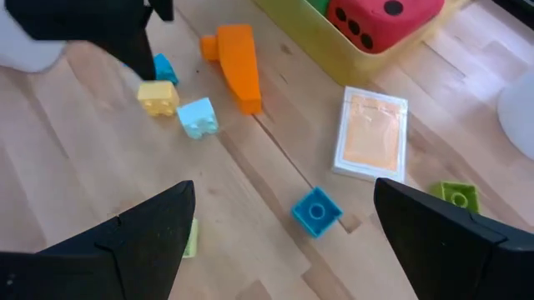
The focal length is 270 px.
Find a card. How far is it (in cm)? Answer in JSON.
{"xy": [372, 132], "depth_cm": 26.3}
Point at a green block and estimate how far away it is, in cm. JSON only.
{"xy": [455, 196], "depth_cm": 24.1}
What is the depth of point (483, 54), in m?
0.326
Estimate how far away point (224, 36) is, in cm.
28.6
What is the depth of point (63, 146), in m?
0.271
